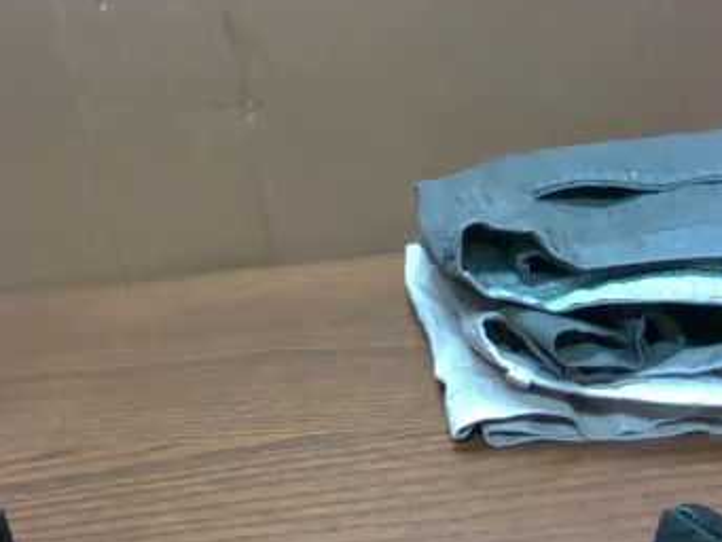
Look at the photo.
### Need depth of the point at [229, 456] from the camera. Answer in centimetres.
40.2cm.

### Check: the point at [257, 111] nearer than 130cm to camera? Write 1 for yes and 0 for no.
1

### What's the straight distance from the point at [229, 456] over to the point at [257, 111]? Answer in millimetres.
318mm.

